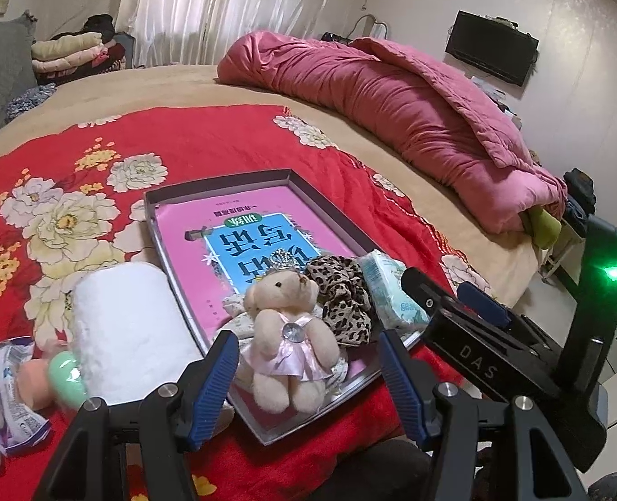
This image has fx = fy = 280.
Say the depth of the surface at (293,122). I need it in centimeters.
Estimated at 68 cm.
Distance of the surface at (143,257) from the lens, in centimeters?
26 cm from the camera.
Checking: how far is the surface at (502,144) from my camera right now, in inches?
It's roughly 18 in from the lens.
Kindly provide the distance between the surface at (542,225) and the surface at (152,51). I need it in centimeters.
Best guess: 305 cm.
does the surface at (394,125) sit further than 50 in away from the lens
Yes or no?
no
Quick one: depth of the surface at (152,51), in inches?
Close to 70 in.
